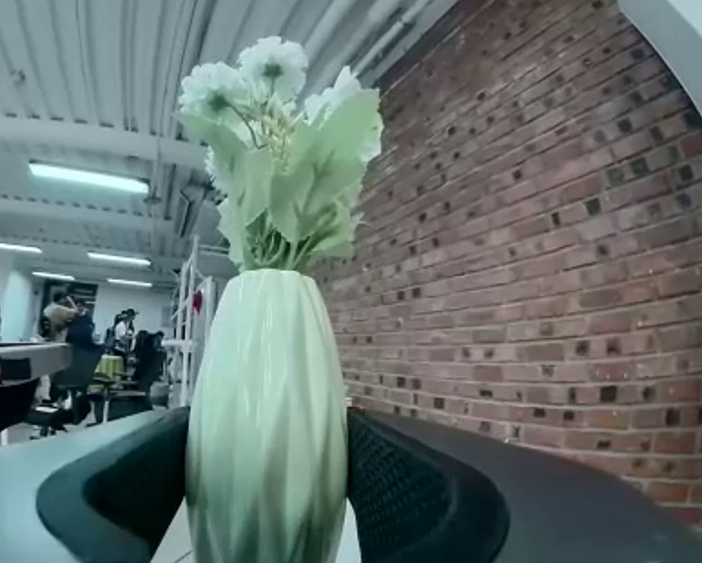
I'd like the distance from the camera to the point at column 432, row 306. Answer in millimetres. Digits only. 1046
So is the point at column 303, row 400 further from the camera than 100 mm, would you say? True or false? False.
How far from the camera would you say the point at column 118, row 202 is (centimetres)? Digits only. 273
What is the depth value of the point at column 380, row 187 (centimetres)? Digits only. 132
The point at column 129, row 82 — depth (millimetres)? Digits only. 1285
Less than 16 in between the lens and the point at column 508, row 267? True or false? False.
